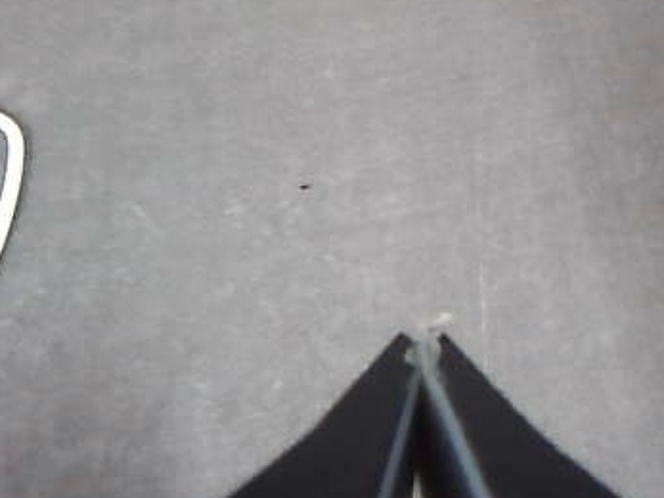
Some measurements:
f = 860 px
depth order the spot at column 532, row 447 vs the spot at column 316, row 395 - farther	The spot at column 316, row 395.
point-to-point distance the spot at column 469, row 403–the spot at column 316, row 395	32.1 centimetres.
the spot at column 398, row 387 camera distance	10.9 centimetres.
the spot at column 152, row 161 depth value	46.8 centimetres.
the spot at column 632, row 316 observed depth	41.6 centimetres.
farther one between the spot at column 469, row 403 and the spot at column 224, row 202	The spot at column 224, row 202.
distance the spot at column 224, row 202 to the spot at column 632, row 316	21.5 centimetres.
